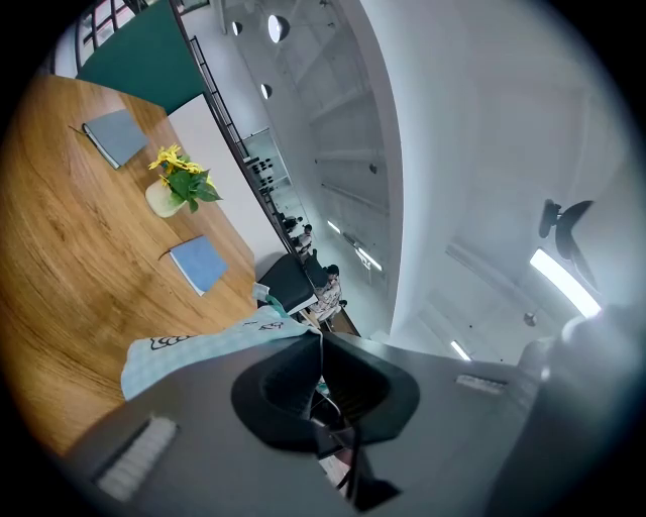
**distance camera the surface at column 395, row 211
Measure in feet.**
Depth: 5.1 feet.

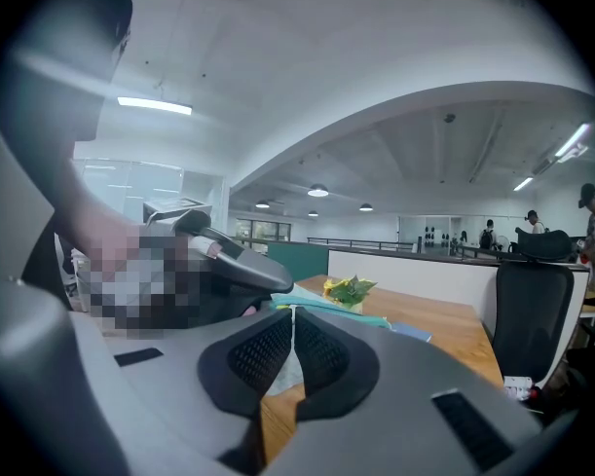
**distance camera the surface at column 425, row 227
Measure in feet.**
Depth: 14.5 feet.

